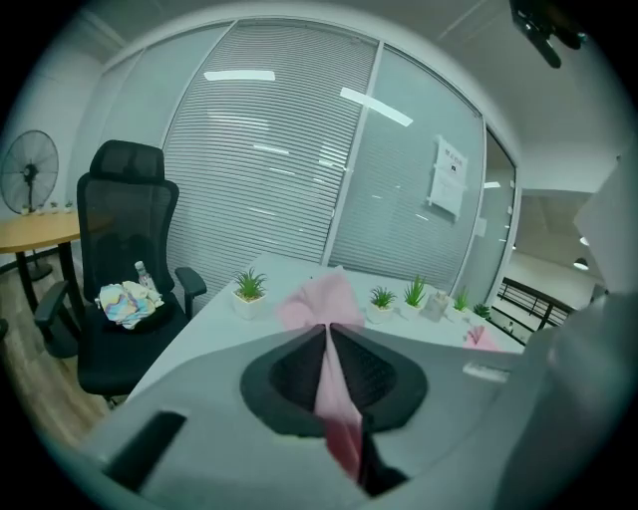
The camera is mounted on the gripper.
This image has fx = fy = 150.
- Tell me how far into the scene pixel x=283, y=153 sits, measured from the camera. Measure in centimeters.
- Close to 62.7 cm.
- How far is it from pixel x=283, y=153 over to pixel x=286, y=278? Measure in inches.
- Straight line: 22.7 in.
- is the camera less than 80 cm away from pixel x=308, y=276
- Yes.
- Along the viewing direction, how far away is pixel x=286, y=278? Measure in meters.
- 0.480 m.
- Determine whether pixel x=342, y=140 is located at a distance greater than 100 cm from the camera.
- No.
